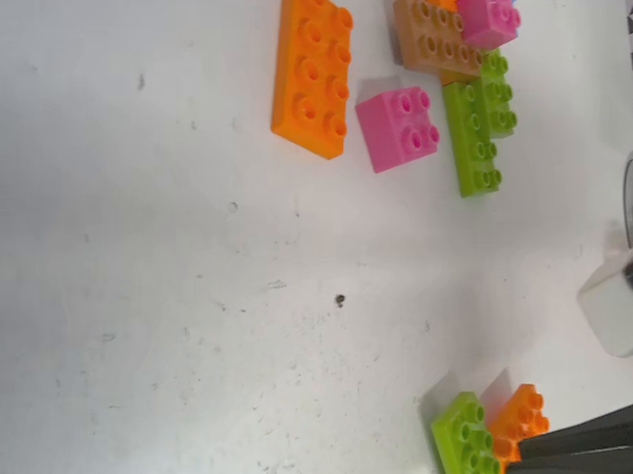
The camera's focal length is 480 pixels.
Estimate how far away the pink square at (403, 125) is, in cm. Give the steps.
True span ≈ 3.5 cm
Edge pixels: (365, 137), (429, 118)
Span in pixels = √((429 - 365)² + (137 - 118)²) = 67 px
Depth = focal length · true span / span in pixels = 480 · 3.5 / 67 = 25.1 cm
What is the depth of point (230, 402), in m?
0.174
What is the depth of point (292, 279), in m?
0.198
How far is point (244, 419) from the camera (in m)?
0.177
